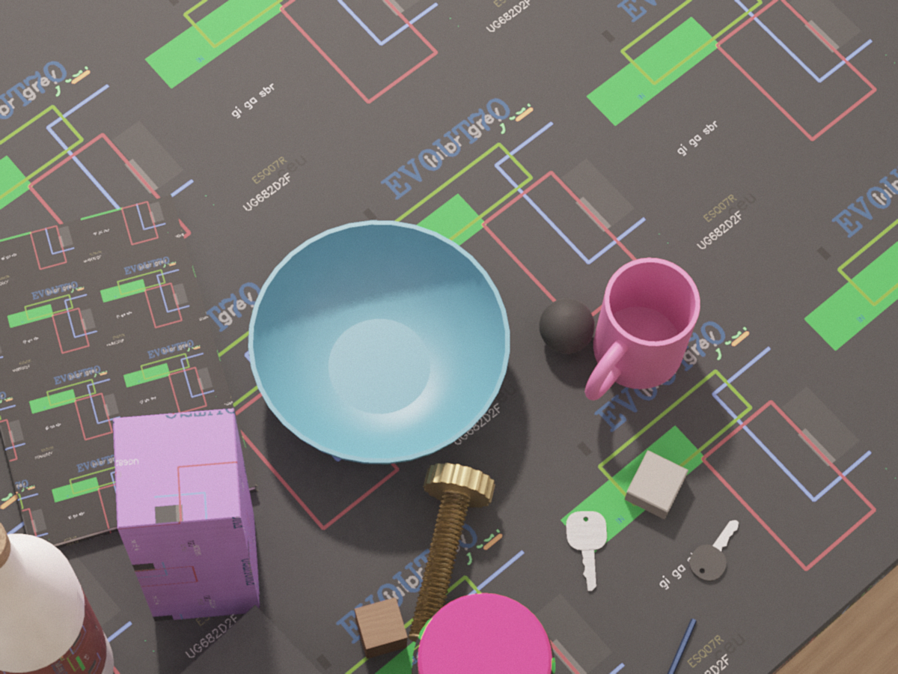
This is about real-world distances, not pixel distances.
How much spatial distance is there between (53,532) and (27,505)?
0.091 feet

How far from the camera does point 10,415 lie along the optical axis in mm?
1469

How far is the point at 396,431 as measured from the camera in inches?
58.18

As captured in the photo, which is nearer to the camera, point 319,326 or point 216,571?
point 216,571

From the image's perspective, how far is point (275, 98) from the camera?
1.584m

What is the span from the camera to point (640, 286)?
4.886 feet

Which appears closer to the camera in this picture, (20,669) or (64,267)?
(20,669)

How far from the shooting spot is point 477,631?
50.92 inches

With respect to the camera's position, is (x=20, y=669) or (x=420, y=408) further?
(x=420, y=408)

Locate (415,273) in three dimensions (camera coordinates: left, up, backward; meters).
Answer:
(0.024, 0.046, -1.509)

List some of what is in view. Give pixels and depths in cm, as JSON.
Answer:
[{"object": "mug", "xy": [645, 314], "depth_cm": 152.1}, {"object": "box", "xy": [186, 513], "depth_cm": 123.1}]

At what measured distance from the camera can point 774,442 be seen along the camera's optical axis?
1491 millimetres

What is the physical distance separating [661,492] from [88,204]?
0.472m

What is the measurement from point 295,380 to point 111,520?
0.532 feet

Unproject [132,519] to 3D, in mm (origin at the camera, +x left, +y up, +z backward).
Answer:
(186, -107, -1228)

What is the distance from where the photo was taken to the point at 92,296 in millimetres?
1505

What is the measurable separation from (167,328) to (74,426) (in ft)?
0.318

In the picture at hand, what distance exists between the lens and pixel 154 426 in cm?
125.0
